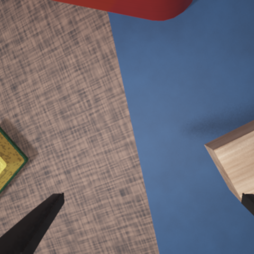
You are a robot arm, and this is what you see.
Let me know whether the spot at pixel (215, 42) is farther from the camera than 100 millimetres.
Yes.
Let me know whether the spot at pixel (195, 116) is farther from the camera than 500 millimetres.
No.
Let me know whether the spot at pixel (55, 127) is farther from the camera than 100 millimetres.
Yes.
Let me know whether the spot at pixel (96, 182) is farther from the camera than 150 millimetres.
Yes.
